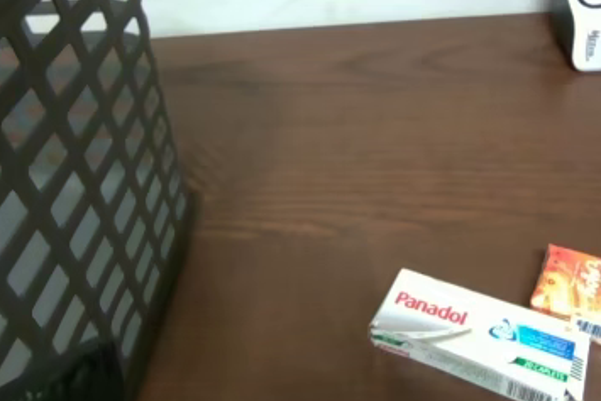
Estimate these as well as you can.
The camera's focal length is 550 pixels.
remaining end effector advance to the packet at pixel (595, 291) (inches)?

8.3 in

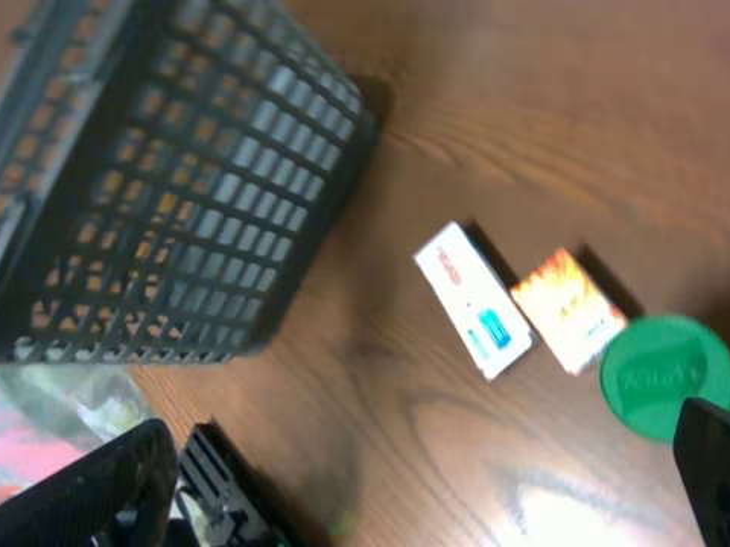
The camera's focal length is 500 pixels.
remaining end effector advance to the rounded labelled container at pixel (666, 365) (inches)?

5.4 in

